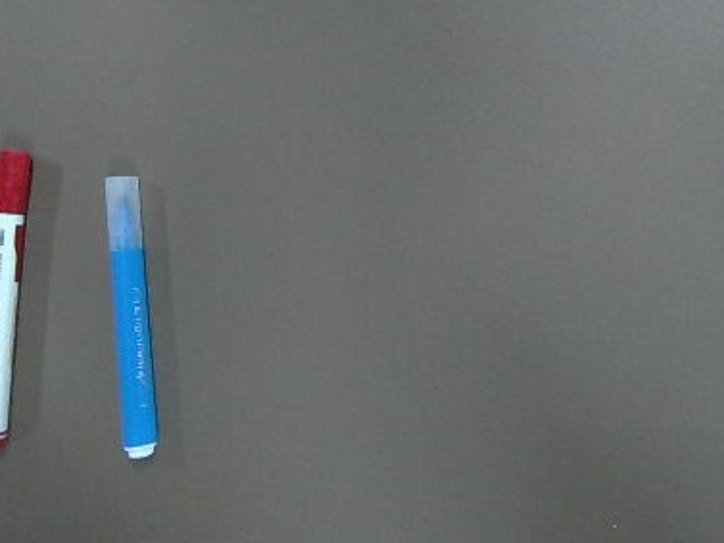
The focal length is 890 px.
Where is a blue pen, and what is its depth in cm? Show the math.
Position in the image: (137, 388)
Opposite edges: (121, 176), (141, 457)
Size in pixels = sqrt((141 - 121)^2 + (457 - 176)^2) = 282 px
Real size ≈ 13.3 cm
Depth = focal length * real size / size in pixels = 890 * 13.3 / 282 = 42.0 cm
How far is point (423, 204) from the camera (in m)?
0.419
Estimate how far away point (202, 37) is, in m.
0.433
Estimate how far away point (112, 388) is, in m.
0.430
